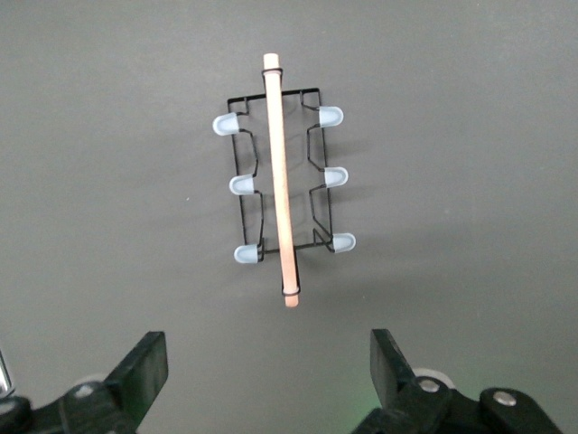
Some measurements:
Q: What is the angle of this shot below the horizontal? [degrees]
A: approx. 80°
